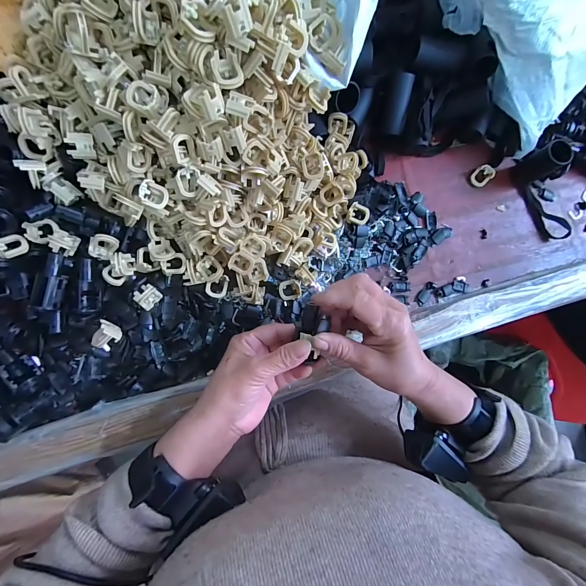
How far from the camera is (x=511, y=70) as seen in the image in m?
0.334

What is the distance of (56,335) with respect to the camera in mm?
303

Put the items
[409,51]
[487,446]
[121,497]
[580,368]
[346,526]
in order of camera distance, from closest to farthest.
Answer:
[346,526]
[121,497]
[487,446]
[409,51]
[580,368]

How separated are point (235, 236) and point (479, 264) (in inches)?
12.43

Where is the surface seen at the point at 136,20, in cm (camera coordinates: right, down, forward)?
(-11.1, -19.2, 21.6)

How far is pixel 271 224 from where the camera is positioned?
1.031 ft

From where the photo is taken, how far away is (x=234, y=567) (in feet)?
0.576

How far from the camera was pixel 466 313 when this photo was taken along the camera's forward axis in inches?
14.75

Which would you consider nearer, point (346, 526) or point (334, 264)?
point (346, 526)

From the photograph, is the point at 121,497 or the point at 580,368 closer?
the point at 121,497

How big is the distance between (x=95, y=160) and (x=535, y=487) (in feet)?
1.590

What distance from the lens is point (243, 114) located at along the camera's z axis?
0.811ft

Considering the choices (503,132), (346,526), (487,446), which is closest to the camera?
(346,526)

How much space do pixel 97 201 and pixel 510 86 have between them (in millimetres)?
451

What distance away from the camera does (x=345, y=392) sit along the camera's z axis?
16.86 inches

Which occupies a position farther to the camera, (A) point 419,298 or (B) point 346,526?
(A) point 419,298

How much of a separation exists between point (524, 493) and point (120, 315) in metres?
0.408

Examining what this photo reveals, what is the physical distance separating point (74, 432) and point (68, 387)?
0.043m

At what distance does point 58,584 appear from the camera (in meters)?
0.213

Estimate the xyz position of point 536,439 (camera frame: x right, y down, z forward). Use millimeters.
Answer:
(219, 132, 275)

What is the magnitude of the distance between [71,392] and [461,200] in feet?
1.673

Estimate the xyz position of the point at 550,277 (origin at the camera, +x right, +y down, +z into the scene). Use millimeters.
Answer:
(334, -20, 397)

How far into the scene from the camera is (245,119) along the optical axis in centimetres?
25.1
